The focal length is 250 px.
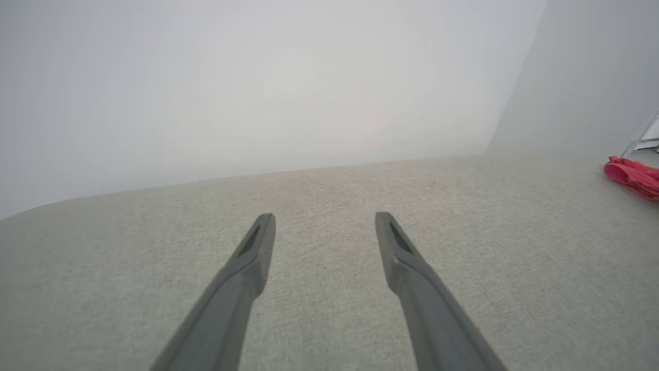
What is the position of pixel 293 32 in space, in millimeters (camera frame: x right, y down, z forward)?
(-60, -247, 427)

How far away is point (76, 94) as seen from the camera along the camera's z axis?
381mm

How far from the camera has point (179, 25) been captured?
376mm

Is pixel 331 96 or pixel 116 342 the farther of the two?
pixel 331 96

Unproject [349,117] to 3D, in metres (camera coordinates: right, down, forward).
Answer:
(0.046, -0.130, 0.543)

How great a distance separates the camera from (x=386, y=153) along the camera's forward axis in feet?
2.046

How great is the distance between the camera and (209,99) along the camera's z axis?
0.444m

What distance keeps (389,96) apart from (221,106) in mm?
342

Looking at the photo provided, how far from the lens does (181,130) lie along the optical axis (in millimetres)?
456

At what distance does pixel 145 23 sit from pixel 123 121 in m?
0.166

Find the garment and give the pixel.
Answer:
(634,174)

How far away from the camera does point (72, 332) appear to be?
17.3cm

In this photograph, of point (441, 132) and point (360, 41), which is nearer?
point (360, 41)

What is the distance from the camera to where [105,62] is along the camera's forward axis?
372 millimetres

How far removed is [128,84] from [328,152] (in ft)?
1.242

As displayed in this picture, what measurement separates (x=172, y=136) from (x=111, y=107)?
0.099m

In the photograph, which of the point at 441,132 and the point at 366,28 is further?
the point at 441,132

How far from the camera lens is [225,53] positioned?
0.414 m
